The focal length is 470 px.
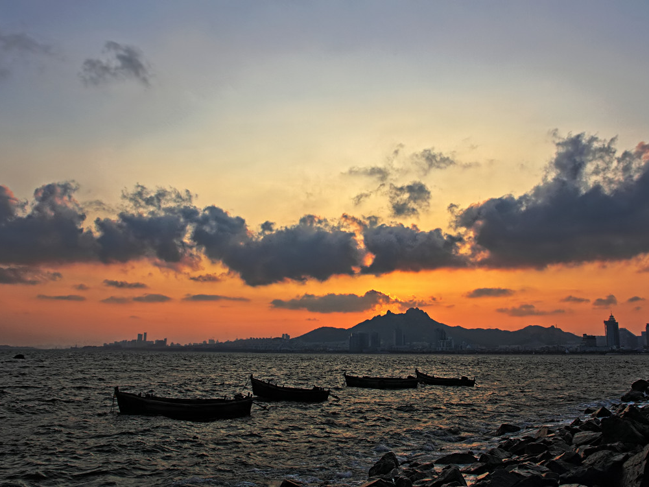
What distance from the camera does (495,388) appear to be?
7642 centimetres

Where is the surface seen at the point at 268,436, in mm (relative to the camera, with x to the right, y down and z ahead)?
(-4214, 14582, 35780)

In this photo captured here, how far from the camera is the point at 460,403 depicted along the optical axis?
185 feet

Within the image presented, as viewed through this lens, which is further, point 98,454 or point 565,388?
point 565,388

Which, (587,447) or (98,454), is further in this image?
(98,454)

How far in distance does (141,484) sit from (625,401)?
45961 millimetres

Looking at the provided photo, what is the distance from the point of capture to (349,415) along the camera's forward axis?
4601 cm

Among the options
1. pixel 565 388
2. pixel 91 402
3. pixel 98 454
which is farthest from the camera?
pixel 565 388

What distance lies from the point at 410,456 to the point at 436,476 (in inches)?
287

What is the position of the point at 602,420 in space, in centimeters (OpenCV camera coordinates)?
(1202, 768, 2003)

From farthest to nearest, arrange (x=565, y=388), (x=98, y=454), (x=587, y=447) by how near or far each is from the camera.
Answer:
(x=565, y=388)
(x=98, y=454)
(x=587, y=447)

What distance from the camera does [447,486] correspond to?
1806cm

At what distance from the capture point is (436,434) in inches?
1392

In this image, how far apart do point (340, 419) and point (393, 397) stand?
22.5 m

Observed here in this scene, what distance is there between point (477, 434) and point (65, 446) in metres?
28.6

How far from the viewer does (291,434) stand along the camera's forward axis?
36.2 meters

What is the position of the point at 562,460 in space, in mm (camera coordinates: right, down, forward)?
(9372, 8579, 18304)

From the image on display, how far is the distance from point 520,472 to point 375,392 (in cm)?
5645

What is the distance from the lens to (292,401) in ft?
186

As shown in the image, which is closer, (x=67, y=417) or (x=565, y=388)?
(x=67, y=417)

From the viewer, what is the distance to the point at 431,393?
231 feet

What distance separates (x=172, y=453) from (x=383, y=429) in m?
16.5

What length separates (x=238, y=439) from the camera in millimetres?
34592
